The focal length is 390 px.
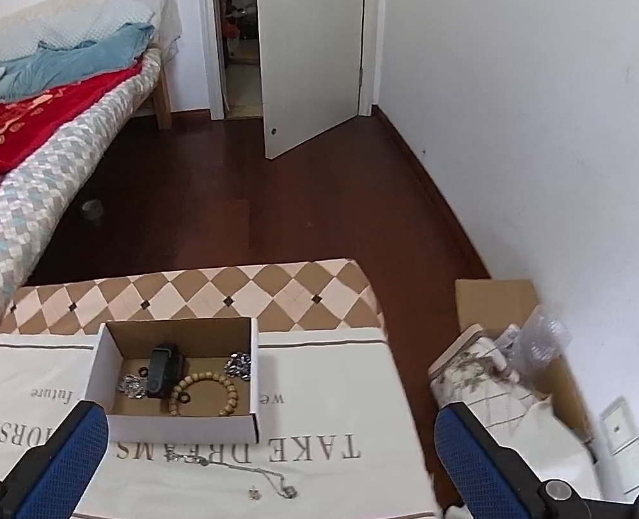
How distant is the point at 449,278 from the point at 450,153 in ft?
1.561

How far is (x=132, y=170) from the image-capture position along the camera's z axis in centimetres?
171.6

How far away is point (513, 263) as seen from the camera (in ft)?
3.376

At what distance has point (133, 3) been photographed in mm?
1534

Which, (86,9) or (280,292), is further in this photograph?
(86,9)

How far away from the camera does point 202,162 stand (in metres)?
1.772

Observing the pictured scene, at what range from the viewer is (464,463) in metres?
0.087

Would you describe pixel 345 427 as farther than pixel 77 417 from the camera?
Yes

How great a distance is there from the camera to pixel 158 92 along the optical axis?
6.346 ft

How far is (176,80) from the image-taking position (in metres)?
1.982

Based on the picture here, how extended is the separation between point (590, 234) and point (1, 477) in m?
1.091

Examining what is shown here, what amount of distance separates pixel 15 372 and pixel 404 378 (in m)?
0.878

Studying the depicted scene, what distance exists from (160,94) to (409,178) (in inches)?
55.32

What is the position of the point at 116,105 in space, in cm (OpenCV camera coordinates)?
(-69.9, -56.4, 119.1)

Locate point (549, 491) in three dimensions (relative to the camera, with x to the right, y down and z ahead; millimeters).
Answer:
(52, 48, 63)

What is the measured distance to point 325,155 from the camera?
1.859 metres

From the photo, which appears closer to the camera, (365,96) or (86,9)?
(86,9)

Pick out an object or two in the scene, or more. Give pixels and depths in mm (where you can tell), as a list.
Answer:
- cardboard box (181, 425): 339 mm
- thin necklace (287, 490)
- beaded bracelet (232, 392)
